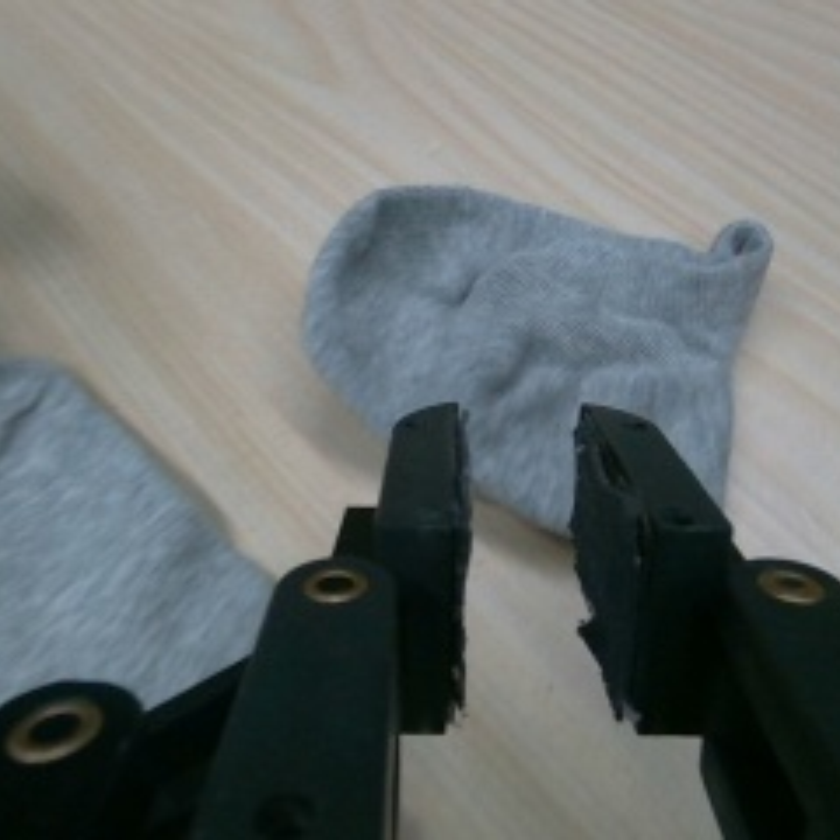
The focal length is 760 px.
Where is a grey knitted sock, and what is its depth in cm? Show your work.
Pixel: (488, 306)
Edges: (306, 336), (730, 385)
Apparent span = sqrt((730 - 306)**2 + (385 - 336)**2) = 427 px
Real span ~ 9.0 cm
Distance = focal length * real span / apparent span = 760 * 9.0 / 427 = 16.0 cm
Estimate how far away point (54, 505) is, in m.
0.157
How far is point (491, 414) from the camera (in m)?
0.155
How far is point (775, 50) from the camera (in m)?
0.227
